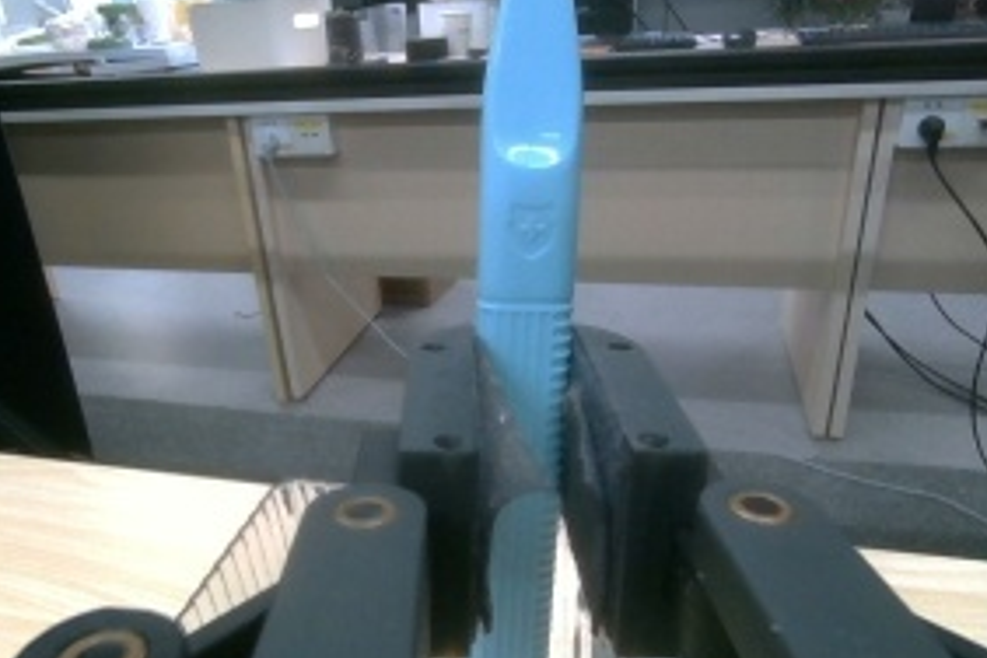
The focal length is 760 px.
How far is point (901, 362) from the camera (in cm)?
185.1
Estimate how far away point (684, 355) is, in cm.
199.6
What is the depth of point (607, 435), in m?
0.081
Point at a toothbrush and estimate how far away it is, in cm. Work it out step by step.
Position in the image: (530, 85)
Edges: (481, 338), (569, 341)
Apparent size = √((569 - 481)² + (341 - 338)²) = 88 px
True size ≈ 1.1 cm
Distance = focal length · true size / apparent size = 760 · 1.1 / 88 = 9.5 cm
